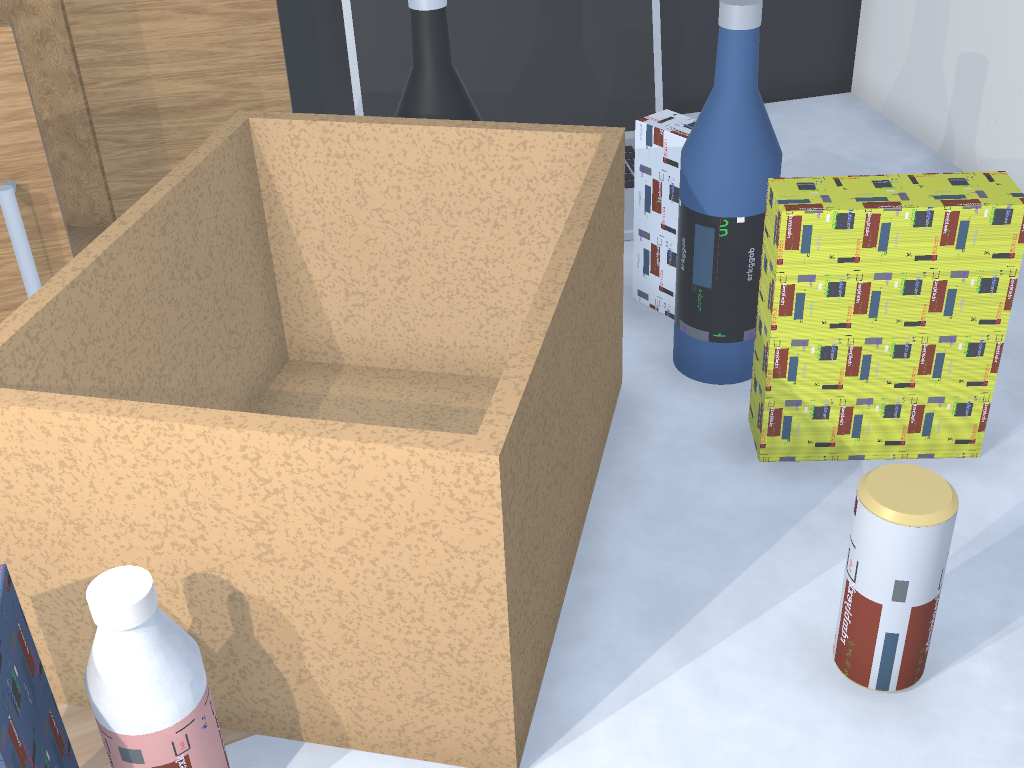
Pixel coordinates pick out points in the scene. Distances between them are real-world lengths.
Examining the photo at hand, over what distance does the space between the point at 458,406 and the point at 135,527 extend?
0.377m

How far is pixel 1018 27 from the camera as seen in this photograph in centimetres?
118.3

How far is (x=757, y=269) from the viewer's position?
0.933 m

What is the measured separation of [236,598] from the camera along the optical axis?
637mm

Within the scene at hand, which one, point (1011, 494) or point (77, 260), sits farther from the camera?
point (1011, 494)

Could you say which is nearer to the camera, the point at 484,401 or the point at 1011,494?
the point at 1011,494

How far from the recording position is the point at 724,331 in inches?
37.68

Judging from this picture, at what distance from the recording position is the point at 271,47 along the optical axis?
1185 mm

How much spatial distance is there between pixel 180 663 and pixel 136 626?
0.103ft

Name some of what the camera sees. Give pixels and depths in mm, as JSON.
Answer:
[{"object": "box", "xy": [882, 314], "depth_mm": 825}]

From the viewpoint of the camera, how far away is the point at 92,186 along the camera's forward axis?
1239mm

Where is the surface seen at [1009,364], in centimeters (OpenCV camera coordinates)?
(41.0, -1.6, 99.3)

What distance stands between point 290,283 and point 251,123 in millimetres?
138

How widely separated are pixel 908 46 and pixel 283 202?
0.805 meters

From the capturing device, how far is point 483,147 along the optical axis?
34.91 inches

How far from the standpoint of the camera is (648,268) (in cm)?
107.5

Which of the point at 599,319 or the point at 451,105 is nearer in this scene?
the point at 599,319

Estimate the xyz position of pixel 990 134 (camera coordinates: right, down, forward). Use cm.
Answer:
(49.9, -26.0, 125.7)
